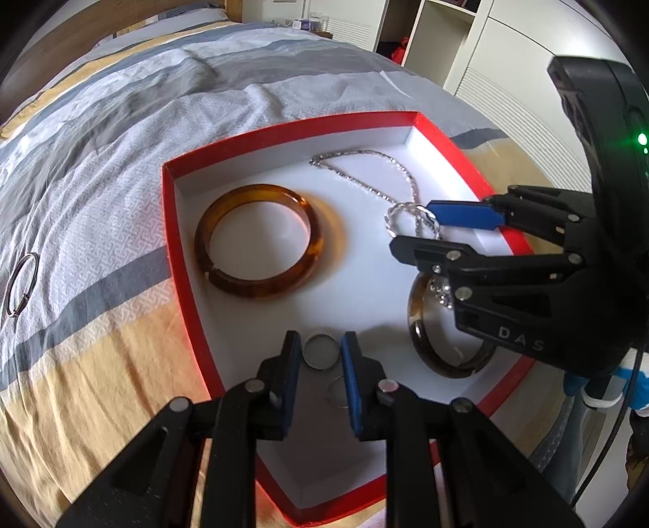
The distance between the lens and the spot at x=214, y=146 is 131 millimeters.
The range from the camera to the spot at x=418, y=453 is 48 millimeters.
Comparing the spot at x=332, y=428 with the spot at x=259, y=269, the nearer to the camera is the spot at x=332, y=428.
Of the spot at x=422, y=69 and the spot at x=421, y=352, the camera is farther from the spot at x=422, y=69.
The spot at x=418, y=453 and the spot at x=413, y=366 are 83 millimeters apart.
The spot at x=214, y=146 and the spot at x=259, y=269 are 84 millimeters apart.
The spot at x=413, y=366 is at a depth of 127 millimeters.
